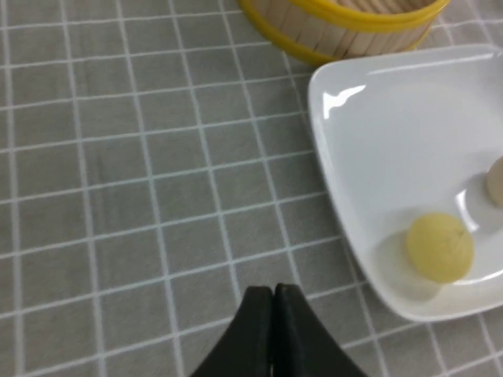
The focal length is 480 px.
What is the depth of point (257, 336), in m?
0.089
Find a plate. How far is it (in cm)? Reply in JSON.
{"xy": [388, 105], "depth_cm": 44.9}
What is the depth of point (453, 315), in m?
0.360
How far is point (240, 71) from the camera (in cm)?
44.4
